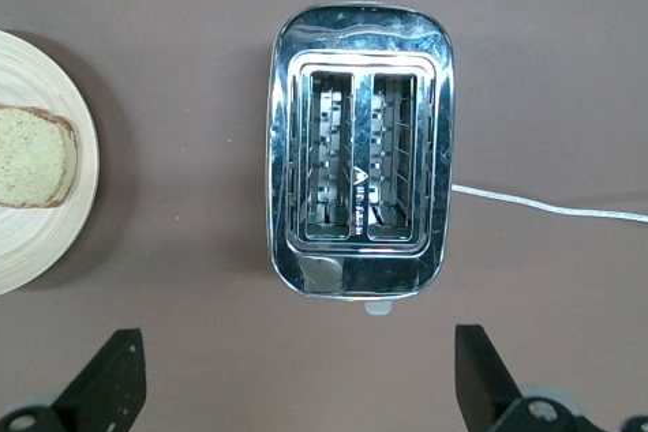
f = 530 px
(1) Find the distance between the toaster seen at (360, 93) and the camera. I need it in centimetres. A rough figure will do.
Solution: 44 centimetres.
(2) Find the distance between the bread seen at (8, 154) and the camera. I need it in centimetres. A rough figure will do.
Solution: 58 centimetres.
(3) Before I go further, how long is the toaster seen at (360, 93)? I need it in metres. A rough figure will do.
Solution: 0.25 metres.
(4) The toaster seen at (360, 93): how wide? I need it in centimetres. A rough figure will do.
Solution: 16 centimetres.
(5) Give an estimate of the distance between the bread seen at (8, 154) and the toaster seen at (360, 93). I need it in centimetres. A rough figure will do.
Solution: 41 centimetres.
